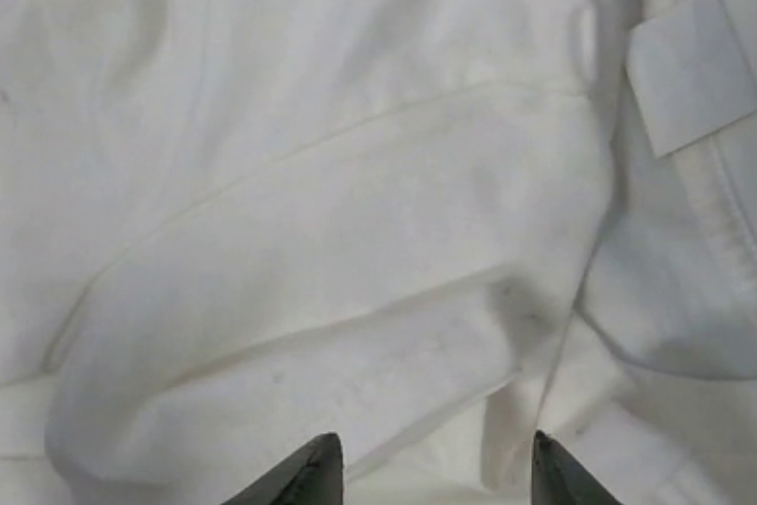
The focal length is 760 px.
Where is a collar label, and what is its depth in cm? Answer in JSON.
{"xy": [692, 72], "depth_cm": 18.3}
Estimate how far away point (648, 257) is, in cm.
19.9
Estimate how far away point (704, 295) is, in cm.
19.6
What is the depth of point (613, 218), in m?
0.200
